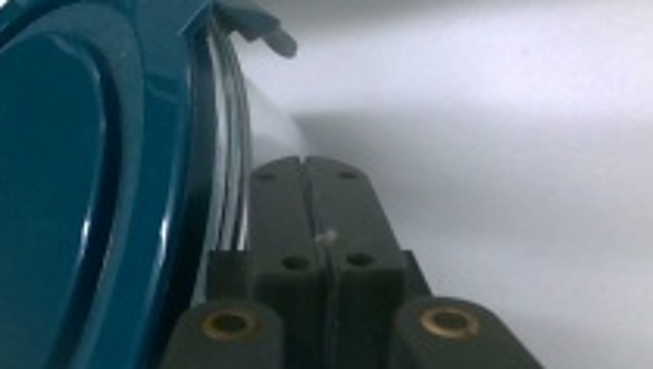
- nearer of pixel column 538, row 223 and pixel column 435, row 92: pixel column 538, row 223
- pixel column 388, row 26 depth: 17.3 cm
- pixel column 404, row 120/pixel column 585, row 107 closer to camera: pixel column 585, row 107
